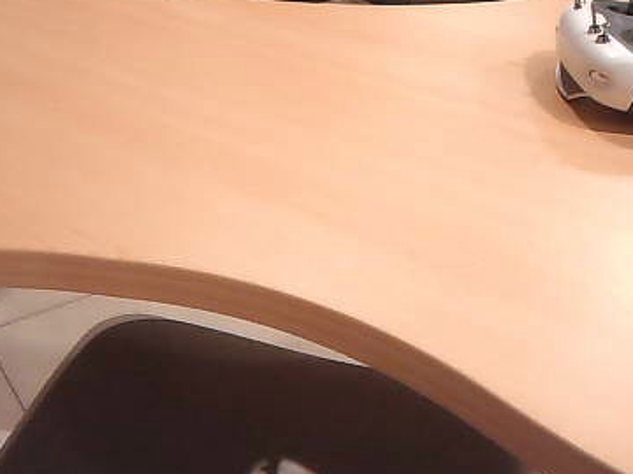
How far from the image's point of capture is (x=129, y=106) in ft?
1.884

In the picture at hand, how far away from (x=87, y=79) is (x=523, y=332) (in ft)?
1.342

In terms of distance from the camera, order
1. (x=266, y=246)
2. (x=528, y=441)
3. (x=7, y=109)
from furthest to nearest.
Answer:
(x=7, y=109)
(x=266, y=246)
(x=528, y=441)

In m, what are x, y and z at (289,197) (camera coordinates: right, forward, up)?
(-0.016, 0.462, 0.023)

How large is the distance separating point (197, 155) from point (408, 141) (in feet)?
0.457

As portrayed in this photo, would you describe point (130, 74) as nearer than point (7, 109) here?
No

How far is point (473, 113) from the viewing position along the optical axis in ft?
1.857

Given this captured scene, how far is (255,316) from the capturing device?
15.28 inches

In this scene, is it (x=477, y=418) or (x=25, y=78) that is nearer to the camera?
(x=477, y=418)

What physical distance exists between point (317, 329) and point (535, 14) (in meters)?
0.522

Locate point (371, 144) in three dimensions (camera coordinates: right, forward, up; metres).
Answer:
(0.037, 0.522, 0.061)

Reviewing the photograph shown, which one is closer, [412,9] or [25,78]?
[25,78]

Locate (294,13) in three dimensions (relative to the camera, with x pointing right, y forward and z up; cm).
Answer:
(-2.2, 77.4, 22.1)

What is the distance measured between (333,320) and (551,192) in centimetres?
17.6

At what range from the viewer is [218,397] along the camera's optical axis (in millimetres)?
722

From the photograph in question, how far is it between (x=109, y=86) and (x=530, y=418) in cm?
41.9

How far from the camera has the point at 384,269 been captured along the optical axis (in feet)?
1.313

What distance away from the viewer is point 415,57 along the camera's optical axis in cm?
66.9

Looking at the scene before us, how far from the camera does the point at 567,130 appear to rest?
542 mm

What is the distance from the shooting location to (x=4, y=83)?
60.8cm

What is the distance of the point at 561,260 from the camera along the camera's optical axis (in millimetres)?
406

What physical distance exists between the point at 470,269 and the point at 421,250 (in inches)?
1.12

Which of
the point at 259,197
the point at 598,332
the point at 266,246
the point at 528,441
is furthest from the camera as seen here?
the point at 259,197
